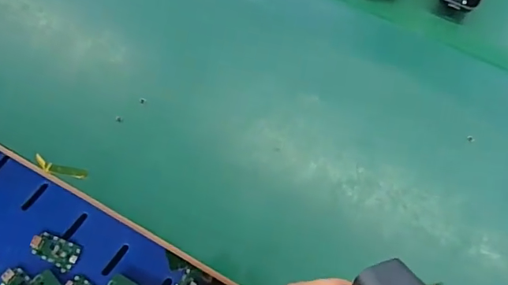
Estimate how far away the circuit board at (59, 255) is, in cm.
57.0
